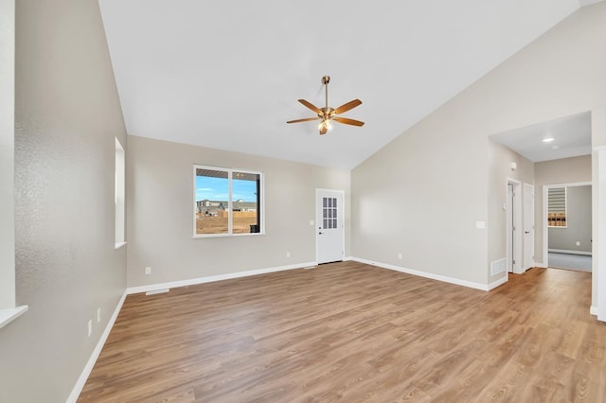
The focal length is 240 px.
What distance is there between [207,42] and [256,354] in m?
3.52

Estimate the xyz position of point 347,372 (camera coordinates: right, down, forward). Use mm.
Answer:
(394, 1497, 2125)

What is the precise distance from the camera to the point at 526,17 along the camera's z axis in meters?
3.47

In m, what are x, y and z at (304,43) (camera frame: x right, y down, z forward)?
(0.02, -2.08, 3.18)

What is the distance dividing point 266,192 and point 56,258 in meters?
4.16

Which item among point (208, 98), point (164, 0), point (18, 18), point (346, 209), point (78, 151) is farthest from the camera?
point (346, 209)

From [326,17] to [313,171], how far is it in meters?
3.77

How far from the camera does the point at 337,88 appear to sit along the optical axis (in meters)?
4.03

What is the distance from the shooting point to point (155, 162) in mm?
4375

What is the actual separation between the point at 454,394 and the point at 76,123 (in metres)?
3.62

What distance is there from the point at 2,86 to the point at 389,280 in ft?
17.8

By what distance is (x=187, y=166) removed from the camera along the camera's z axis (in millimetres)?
4680

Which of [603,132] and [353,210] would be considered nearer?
[603,132]

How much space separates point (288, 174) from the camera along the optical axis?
5.99 metres

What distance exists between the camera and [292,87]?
12.5ft

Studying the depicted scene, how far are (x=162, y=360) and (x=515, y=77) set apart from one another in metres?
6.28

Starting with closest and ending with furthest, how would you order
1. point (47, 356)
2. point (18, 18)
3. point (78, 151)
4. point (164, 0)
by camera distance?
point (18, 18)
point (47, 356)
point (78, 151)
point (164, 0)

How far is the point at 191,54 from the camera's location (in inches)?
118

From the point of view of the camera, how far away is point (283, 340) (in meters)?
2.65

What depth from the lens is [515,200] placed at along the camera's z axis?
18.4ft

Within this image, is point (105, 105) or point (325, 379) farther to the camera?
point (105, 105)

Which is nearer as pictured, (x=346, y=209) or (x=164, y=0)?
(x=164, y=0)

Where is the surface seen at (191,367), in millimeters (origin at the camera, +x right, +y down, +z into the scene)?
(-999, 1492, 2178)
